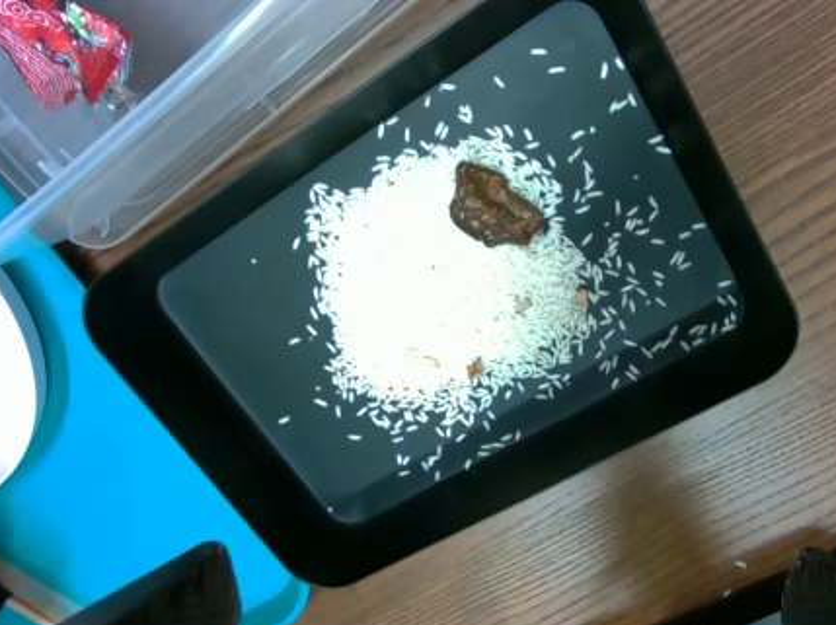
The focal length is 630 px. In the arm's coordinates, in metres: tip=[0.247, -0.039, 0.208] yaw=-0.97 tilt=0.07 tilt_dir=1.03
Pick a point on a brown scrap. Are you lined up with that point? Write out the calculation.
Brown scrap: at (494, 213)
Spot straight below the gripper: (524, 261)
Error right in the picture ~ -0.013 m
Error up in the picture ~ 0.025 m
Picture right, in the arm's axes = (cos(yaw), sin(yaw)) = (cos(-0.97), sin(-0.97)) = (0.565, -0.825)
Picture up, in the arm's axes = (-sin(yaw), cos(yaw)) = (0.825, 0.565)
Move = error right * picture right + error up * picture up = -0.013 * (0.565, -0.825) + 0.025 * (0.825, 0.565) = (0.013, 0.025) m
Target = tip + move = (0.247, -0.039) + (0.013, 0.025) = (0.260, -0.014) m
Length of the move = sqrt(0.013**2 + 0.025**2) = 0.028 m
Lined up (within 0.02 m)? 0.028 >= 0.02, so no
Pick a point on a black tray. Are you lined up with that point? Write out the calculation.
Black tray: at (193, 312)
Spot straight below the gripper: (524, 261)
Error right in the picture ~ -0.166 m
Error up in the picture ~ -0.030 m
Picture right, in the arm's axes = (cos(yaw), sin(yaw)) = (cos(-0.97), sin(-0.97)) = (0.565, -0.825)
Picture up, in the arm's axes = (-sin(yaw), cos(yaw)) = (0.825, 0.565)
Move = error right * picture right + error up * picture up = -0.166 * (0.565, -0.825) + (-0.030) * (0.825, 0.565) = (-0.119, 0.120) m
Target = tip + move = (0.247, -0.039) + (-0.119, 0.120) = (0.128, 0.081) m
Length of the move = sqrt((-0.119)**2 + 0.120**2) = 0.169 m
Lined up (within 0.02 m)? 0.169 >= 0.02, so no
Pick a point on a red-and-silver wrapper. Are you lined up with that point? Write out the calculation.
Red-and-silver wrapper: at (65, 45)
Spot straight below the gripper: (524, 261)
Error right in the picture ~ -0.168 m
Error up in the picture ~ 0.087 m
Picture right, in the arm's axes = (cos(yaw), sin(yaw)) = (cos(-0.97), sin(-0.97)) = (0.565, -0.825)
Picture up, in the arm's axes = (-sin(yaw), cos(yaw)) = (0.825, 0.565)
Move = error right * picture right + error up * picture up = -0.168 * (0.565, -0.825) + 0.087 * (0.825, 0.565) = (-0.023, 0.188) m
Target = tip + move = (0.247, -0.039) + (-0.023, 0.188) = (0.224, 0.149) m
Length of the move = sqrt((-0.023)**2 + 0.188**2) = 0.189 m
Lined up (within 0.02 m)? 0.189 >= 0.02, so no
